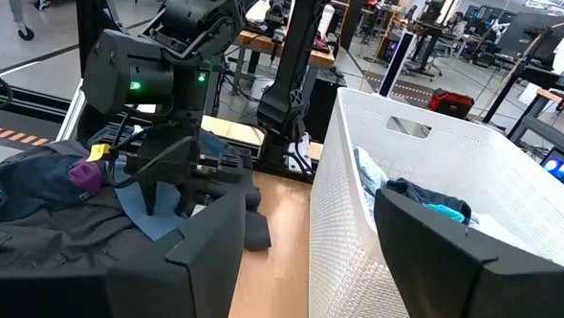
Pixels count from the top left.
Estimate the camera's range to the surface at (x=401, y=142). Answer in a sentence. Looking through the camera, the surface at (x=401, y=142) is about 562 mm away.
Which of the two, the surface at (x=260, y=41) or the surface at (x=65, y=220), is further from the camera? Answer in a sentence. Looking at the surface at (x=260, y=41) and the surface at (x=65, y=220), the one further back is the surface at (x=260, y=41).
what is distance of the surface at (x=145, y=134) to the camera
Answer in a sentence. The depth of the surface at (x=145, y=134) is 376 mm.
